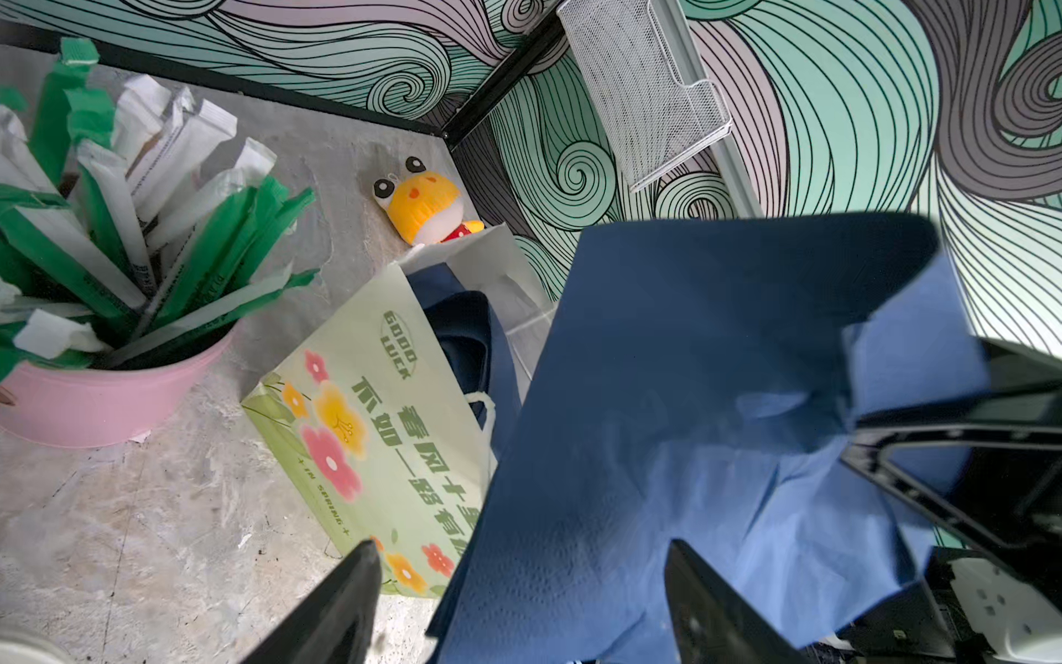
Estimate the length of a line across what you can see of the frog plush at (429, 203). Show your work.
True span ≈ 10.4 cm
Opposite edges: (395, 227), (455, 186)
Apparent span = √((455 − 395)² + (227 − 186)²) = 73 px
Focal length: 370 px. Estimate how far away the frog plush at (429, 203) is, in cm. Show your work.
Depth = focal length × true span ÷ apparent span = 370 × 10.4 ÷ 73 = 52.7 cm
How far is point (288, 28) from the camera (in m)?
0.447
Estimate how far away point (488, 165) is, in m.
0.781
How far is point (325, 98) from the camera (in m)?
0.554
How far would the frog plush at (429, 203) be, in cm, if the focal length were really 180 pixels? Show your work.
Depth = focal length × true span ÷ apparent span = 180 × 10.4 ÷ 73 = 25.6 cm
